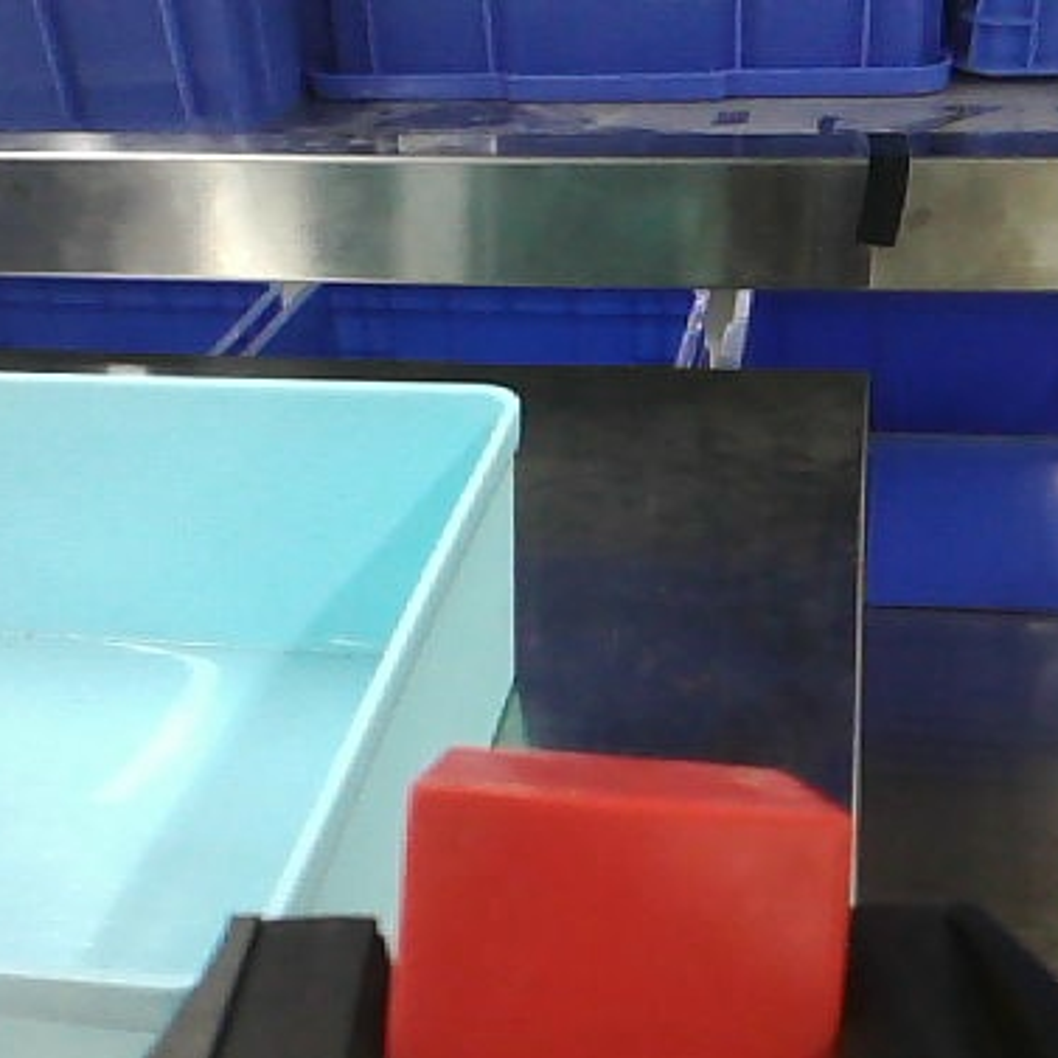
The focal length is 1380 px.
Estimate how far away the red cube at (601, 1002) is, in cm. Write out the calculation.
True span ≈ 3.3 cm
Edges: (394, 991), (836, 1016)
Span in pixels = √((836 - 394)² + (1016 - 991)²) = 443 px
Distance = focal length · true span / span in pixels = 1380 · 3.3 / 443 = 10.3 cm
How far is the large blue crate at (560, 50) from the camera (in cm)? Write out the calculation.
True span ≈ 32.1 cm
Edges: (335, 50), (944, 50)
Span in pixels = 944 - 335 = 609 px
Distance = focal length · true span / span in pixels = 1380 · 32.1 / 609 = 72.7 cm
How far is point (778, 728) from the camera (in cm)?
43.5
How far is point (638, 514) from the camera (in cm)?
54.5
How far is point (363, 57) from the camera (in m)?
0.75
